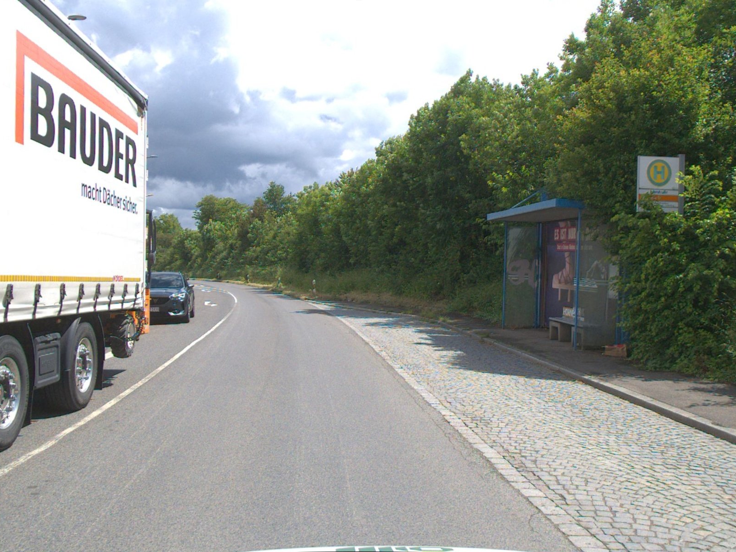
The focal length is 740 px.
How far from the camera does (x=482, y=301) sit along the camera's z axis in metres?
25.4

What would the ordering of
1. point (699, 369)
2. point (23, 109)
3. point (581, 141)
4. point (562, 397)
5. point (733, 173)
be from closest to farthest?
point (23, 109)
point (562, 397)
point (699, 369)
point (733, 173)
point (581, 141)

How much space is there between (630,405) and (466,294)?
1704cm

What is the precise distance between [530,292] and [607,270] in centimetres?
390

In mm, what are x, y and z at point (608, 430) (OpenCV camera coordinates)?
(2460, 1504, 7642)

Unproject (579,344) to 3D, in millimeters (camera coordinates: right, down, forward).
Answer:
(4137, 1278, 14628)

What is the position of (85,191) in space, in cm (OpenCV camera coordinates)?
(-307, -88, 802)

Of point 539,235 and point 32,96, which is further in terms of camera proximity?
point 539,235

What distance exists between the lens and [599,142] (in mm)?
13839

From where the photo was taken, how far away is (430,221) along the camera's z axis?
95.3 feet

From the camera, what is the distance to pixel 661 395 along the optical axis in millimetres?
9630

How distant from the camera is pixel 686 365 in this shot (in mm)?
11776

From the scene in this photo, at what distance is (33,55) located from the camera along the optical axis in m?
6.67

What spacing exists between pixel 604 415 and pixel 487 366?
4.05 meters

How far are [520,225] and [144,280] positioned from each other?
12.9 m

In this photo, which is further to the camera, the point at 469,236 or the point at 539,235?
the point at 469,236

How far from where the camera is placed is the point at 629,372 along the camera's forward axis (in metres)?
11.6

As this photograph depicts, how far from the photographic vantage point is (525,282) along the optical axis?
19438 mm

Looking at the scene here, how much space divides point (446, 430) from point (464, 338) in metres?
10.4

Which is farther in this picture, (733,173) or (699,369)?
(733,173)

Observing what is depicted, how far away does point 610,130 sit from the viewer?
44.5 feet

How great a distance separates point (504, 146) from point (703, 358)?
49.9 feet

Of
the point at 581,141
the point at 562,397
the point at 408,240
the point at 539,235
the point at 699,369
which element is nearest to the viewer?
the point at 562,397
